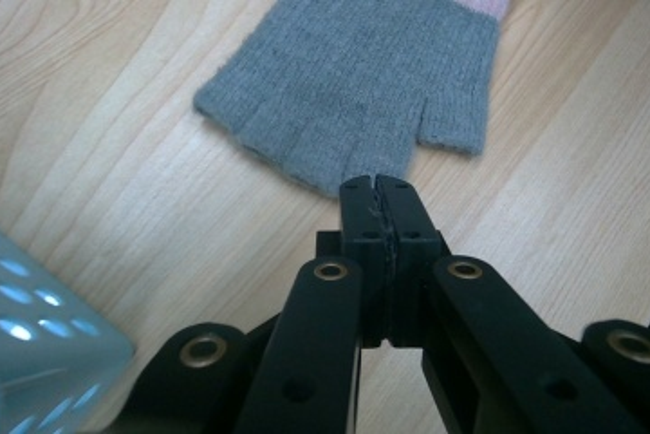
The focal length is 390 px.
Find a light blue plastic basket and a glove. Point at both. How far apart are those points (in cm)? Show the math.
Light blue plastic basket: at (47, 355), depth ≈ 8.9 cm
Glove: at (352, 80), depth ≈ 17.4 cm
Offset across the image ≈ 11.7 cm
Depth offset = 17.4 - 8.9 = 8.5 cm
Straight-line distance = √(offset across the image² + depth offset²) = √(11.7² + 8.5²) = 14.5 cm
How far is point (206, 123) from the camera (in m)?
0.164
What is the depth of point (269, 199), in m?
0.159
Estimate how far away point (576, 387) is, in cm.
5.0
